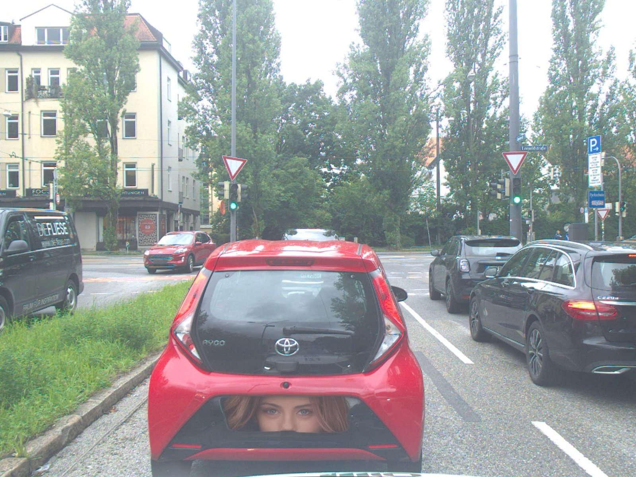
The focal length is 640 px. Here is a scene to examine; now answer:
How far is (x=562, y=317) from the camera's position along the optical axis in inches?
233

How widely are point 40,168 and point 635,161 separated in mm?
57864

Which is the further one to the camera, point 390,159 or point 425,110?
point 390,159

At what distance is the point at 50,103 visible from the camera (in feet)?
192

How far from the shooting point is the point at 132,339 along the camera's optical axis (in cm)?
747

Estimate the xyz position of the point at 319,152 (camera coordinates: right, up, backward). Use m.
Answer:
(0.16, 9.87, -76.73)

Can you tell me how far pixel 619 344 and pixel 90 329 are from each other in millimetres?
5612

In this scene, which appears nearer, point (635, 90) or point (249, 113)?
point (249, 113)

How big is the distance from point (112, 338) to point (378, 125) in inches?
1704

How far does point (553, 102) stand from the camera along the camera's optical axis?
2306 inches

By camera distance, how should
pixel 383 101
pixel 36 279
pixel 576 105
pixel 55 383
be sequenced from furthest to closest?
pixel 576 105 > pixel 383 101 > pixel 36 279 > pixel 55 383

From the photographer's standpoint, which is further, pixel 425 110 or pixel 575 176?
pixel 575 176

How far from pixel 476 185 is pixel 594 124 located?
12.0 metres

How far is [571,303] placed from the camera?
607cm

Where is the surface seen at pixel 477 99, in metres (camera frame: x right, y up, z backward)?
(13.80, 11.49, -55.19)

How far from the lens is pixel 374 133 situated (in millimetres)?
48698

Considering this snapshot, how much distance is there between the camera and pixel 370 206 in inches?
2307

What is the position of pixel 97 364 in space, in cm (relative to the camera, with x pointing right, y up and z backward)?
(-215, -117, -633)

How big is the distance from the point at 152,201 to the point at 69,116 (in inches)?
415

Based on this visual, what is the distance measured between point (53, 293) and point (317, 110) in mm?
59647

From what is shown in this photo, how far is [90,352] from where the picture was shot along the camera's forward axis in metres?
6.52

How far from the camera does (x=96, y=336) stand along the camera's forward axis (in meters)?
7.38

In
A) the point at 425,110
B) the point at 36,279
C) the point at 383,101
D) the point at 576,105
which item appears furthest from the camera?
the point at 576,105
